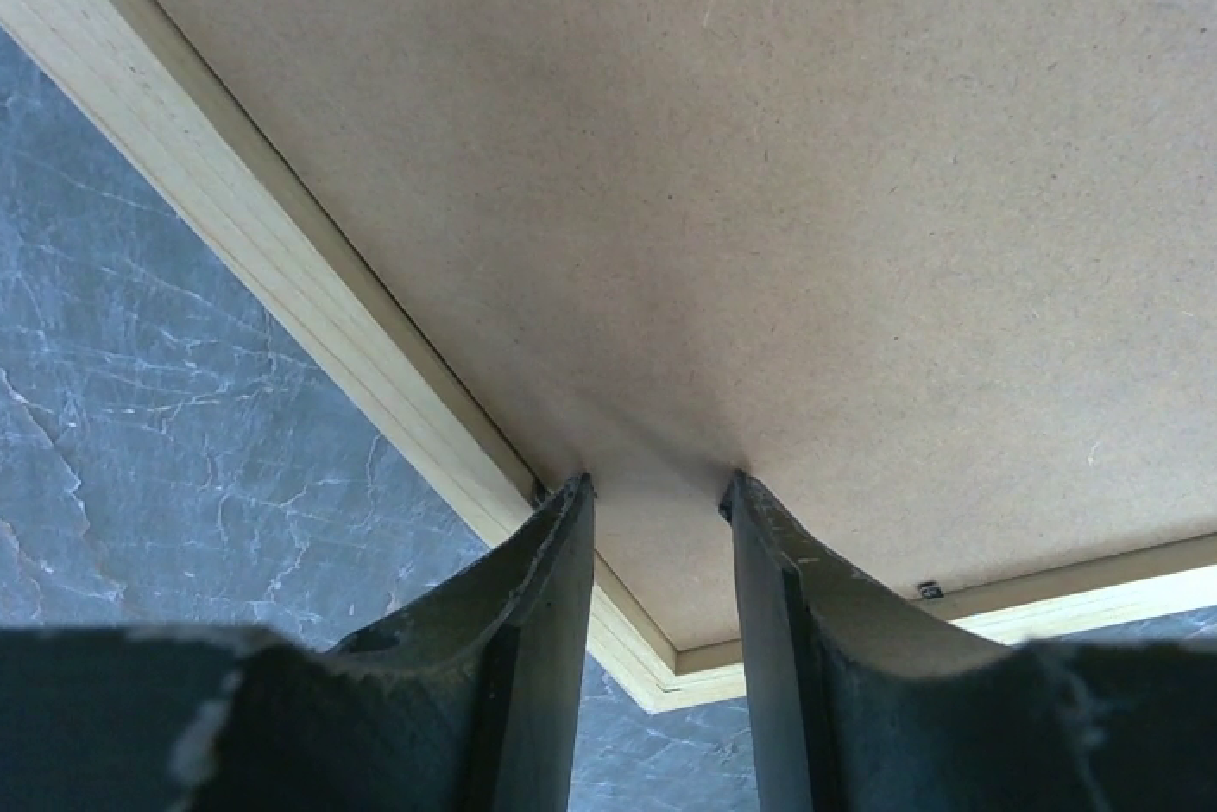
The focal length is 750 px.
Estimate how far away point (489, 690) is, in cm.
6.2
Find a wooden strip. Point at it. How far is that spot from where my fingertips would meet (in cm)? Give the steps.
Where the fingertips would meet: at (663, 493), depth ≈ 14.9 cm
Wooden strip: at (94, 30), depth ≈ 9.3 cm
Forward = object depth - fingertip depth = 9.3 - 14.9 = -5.6 cm
Right of the fingertips ≈ -7.1 cm
Down from the fingertips ≈ -6.5 cm
Straight-line distance = √(forward² + right² + down²) = √((-5.6)² + (-7.1)² + (-6.5)²) = 11.1 cm
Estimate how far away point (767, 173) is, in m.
0.11
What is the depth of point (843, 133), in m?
0.11
